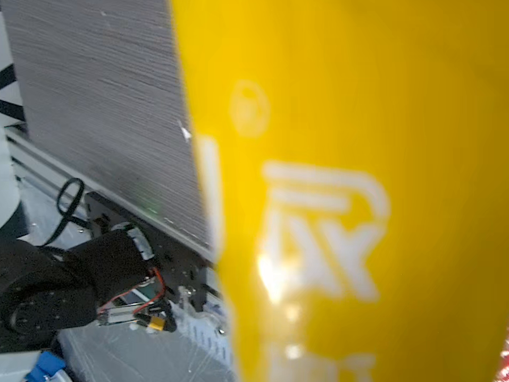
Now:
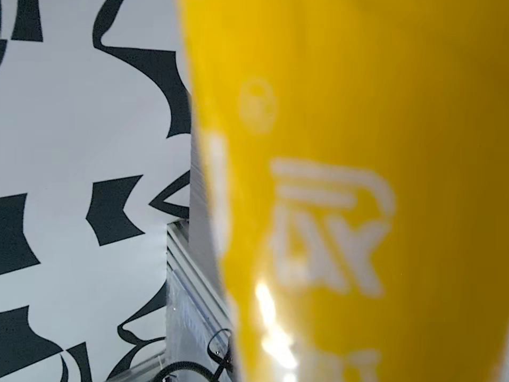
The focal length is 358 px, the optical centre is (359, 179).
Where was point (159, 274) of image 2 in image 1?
[7, 192]
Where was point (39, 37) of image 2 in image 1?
out of view
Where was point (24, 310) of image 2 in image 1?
out of view
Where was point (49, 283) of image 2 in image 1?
out of view
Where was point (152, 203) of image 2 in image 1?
out of view
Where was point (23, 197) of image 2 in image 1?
out of view
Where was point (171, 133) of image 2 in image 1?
out of view
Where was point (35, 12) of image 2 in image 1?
out of view
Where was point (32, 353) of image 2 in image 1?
out of view
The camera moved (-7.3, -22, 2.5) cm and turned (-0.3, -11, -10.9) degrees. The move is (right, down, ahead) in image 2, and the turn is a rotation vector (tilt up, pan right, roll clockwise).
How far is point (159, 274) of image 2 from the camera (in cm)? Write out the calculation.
Same point in image 1: (7, 192)
Lens distortion: small, but non-square pixels can throw off triangulation
Depth by eye ≈ 58.9 cm
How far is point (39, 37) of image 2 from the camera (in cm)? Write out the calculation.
Same point in image 1: out of view, so can't triangulate
Depth by eye ≈ 36.2 cm
